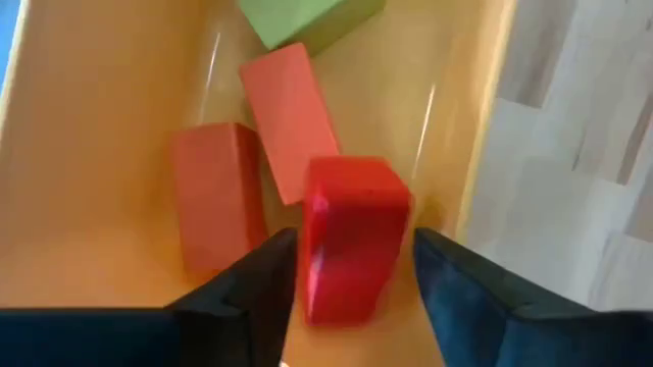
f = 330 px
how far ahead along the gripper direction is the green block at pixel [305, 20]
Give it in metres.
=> 0.046m
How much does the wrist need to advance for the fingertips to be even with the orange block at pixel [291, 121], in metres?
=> 0.031m
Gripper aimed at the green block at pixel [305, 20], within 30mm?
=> no
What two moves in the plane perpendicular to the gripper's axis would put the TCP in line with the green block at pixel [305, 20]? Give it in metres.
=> left 0.019m; up 0.072m
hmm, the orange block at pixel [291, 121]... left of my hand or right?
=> left
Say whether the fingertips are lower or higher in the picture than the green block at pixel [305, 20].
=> lower
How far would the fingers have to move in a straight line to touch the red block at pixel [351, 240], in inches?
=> 0.6in
